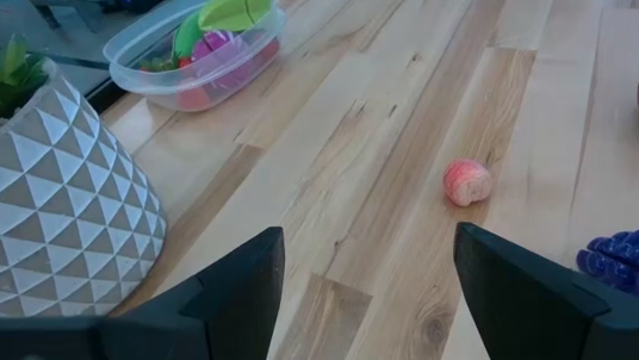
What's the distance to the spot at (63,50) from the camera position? 282.5 cm.
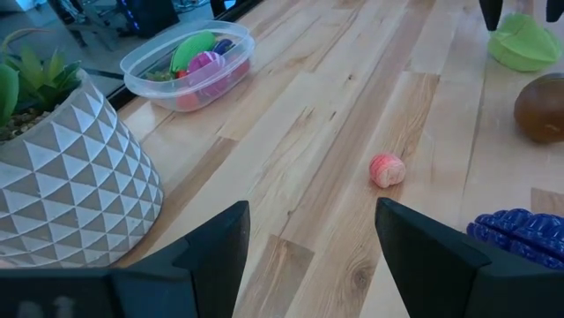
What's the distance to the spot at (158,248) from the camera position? 24.4 cm.
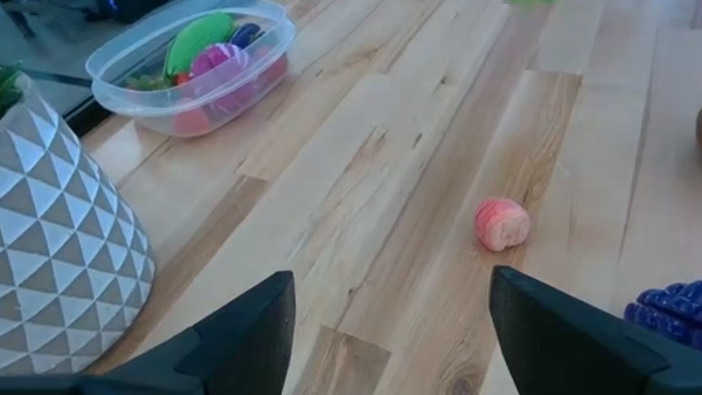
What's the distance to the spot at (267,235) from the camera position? 28.5 cm.
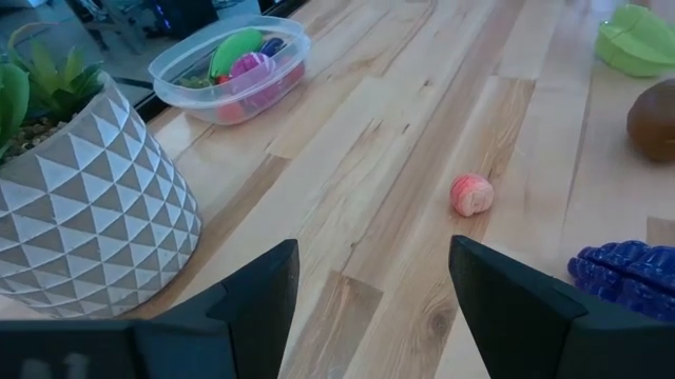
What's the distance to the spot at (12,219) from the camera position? 16.5 cm.
